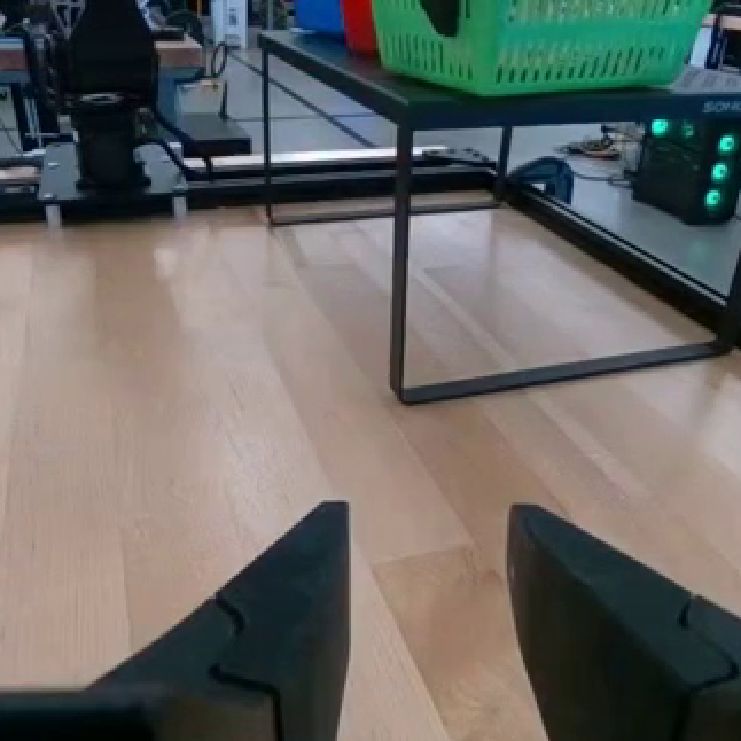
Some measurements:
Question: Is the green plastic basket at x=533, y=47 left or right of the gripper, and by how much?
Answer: Estimate: 2.4 in to the right.

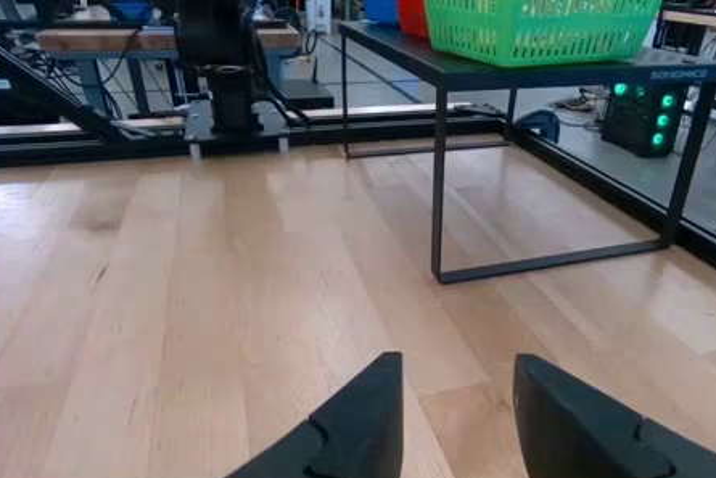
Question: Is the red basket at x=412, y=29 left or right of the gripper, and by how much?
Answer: Estimate: 0.6 in to the left.

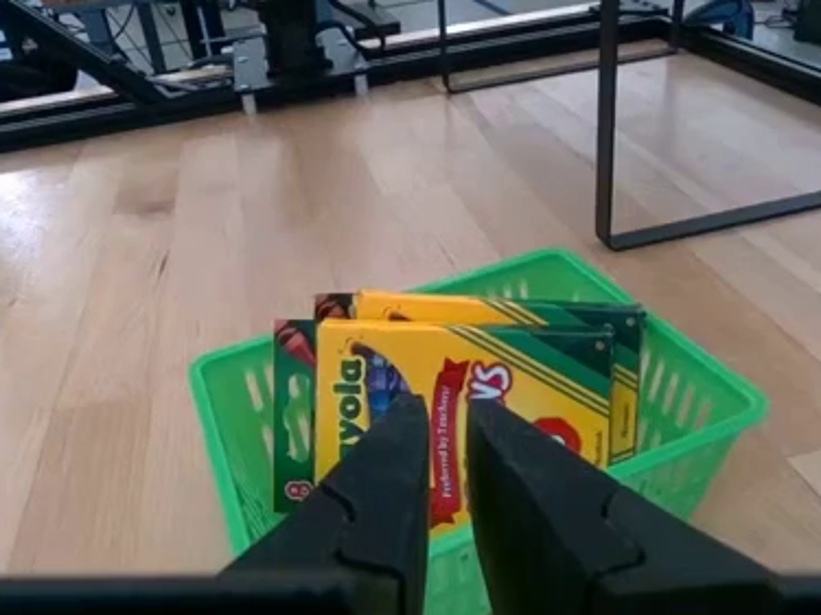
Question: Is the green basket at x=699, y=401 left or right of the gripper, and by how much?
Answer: Estimate: 3.4 in to the right.

